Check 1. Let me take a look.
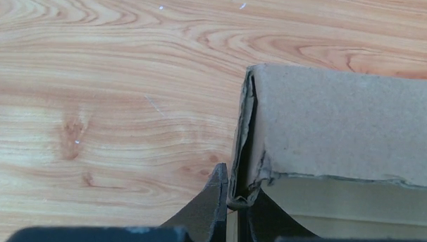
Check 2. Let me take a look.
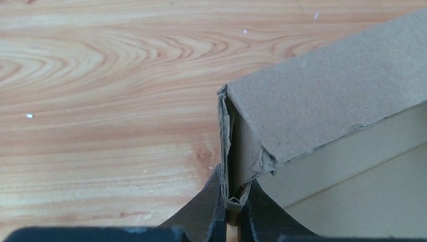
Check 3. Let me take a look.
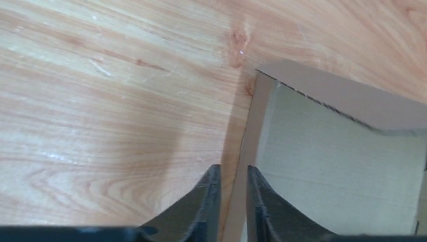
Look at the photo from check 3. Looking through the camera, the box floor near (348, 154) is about 9.8 inches away.
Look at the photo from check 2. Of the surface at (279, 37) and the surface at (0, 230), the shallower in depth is the surface at (0, 230).
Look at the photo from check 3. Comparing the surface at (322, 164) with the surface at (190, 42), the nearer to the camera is the surface at (190, 42).
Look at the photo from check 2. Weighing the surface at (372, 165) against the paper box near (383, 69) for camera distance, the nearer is the paper box near (383, 69).
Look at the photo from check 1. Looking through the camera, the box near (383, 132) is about 3.1 inches away.
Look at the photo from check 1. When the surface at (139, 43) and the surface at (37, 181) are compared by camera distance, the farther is the surface at (139, 43).
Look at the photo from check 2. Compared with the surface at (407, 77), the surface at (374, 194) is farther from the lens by 4.8 inches.
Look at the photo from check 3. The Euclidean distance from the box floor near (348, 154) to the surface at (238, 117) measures 4.2 inches.
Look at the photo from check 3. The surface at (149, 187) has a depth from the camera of 7.8 inches.
